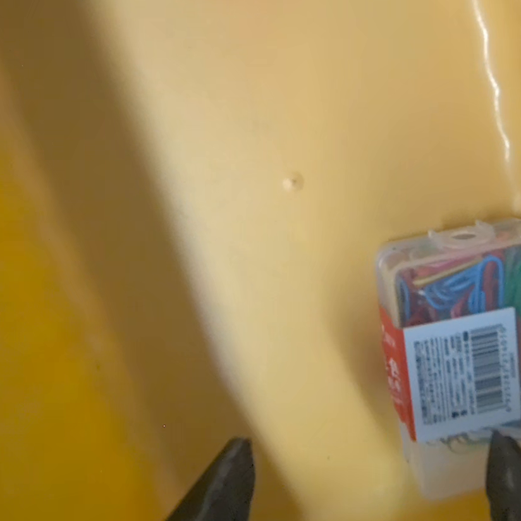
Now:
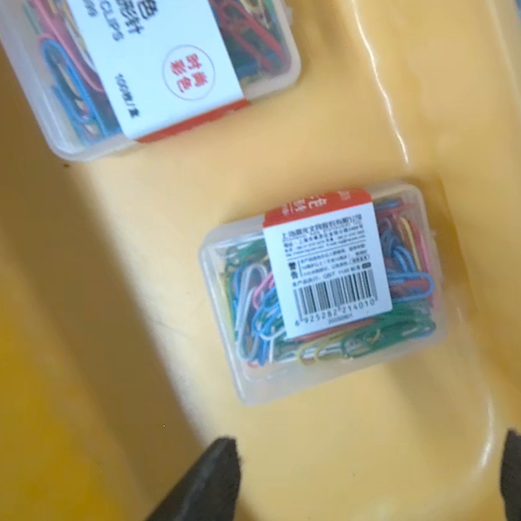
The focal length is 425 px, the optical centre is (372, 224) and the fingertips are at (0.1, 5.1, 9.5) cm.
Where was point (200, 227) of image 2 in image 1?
[244, 115]
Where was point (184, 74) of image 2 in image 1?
out of view
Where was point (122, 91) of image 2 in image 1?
out of view
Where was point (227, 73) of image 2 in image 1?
out of view
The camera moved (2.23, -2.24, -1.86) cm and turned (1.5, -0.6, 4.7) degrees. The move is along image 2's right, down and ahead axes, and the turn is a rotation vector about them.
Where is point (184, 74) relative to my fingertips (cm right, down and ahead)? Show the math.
In image 1: out of view, so can't triangulate
Depth by eye ≈ 11.2 cm
Right of the camera ≈ -4.9 cm
Down from the camera ≈ -3.7 cm
From the fingertips = (right, down, depth) - fingertips = (-4.9, -3.7, 11.2) - (0.1, 5.1, 9.5) = (-5.0, -8.8, 1.7) cm
Between the fingers? no
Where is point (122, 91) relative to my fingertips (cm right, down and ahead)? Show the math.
In image 1: out of view, so can't triangulate
Depth by eye ≈ 11.1 cm
Right of the camera ≈ -6.5 cm
Down from the camera ≈ -3.2 cm
From the fingertips = (right, down, depth) - fingertips = (-6.5, -3.2, 11.1) - (0.1, 5.1, 9.5) = (-6.6, -8.3, 1.6) cm
Between the fingers? no
